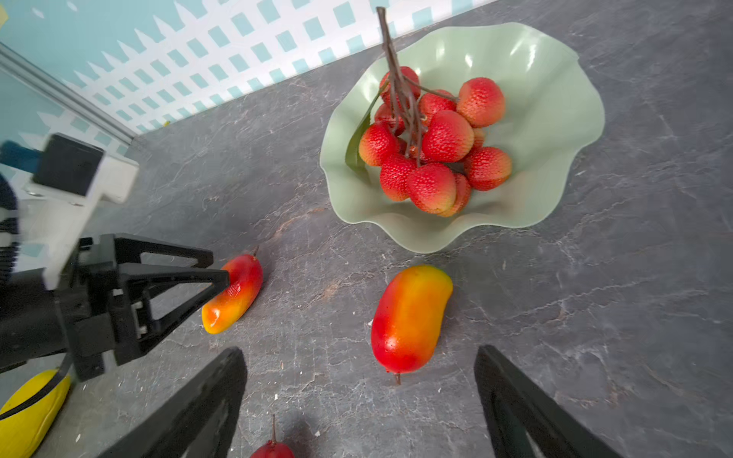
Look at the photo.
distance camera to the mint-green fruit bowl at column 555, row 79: 20.2 cm.
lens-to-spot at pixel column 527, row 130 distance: 22.9 cm.
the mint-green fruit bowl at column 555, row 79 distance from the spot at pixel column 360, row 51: 31.7 cm.
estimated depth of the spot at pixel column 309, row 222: 31.8 cm.
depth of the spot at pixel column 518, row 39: 22.9 cm.
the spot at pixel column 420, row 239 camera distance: 19.8 cm.
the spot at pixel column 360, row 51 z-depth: 42.9 cm.
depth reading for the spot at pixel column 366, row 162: 25.1 cm.
